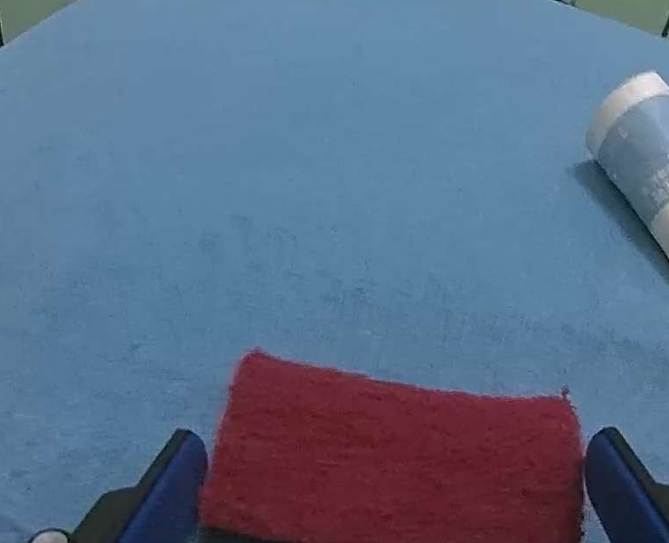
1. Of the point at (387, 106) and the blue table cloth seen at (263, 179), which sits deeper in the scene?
point at (387, 106)
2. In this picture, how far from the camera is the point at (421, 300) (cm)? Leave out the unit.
15.8
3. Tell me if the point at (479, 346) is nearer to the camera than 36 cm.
yes
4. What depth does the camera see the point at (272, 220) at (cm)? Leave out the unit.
18.0
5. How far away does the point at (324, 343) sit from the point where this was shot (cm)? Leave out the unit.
14.5
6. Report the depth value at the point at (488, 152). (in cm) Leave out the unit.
21.8
